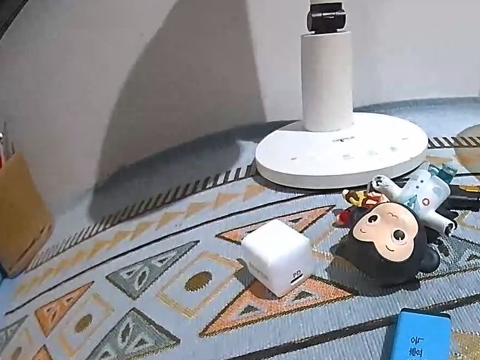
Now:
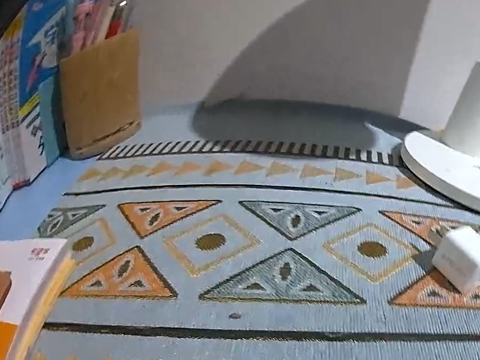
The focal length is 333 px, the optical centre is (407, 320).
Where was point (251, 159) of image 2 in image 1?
[123, 228]
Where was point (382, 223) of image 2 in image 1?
[215, 247]
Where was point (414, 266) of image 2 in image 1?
[234, 284]
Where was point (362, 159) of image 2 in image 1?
[218, 183]
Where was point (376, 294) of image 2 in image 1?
[190, 329]
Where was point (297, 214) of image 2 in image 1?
[144, 271]
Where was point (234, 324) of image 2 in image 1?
out of view
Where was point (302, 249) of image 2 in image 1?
[140, 305]
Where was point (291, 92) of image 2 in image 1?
[161, 143]
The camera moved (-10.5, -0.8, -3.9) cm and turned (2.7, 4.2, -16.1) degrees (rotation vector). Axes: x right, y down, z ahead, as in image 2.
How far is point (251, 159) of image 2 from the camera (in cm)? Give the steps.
Same point in image 1: (123, 228)
Lens distortion: too large to triangulate
Depth by eye ≈ 23.0 cm
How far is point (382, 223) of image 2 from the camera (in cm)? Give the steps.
Same point in image 1: (215, 247)
Lens distortion: too large to triangulate
Depth by eye ≈ 22.0 cm
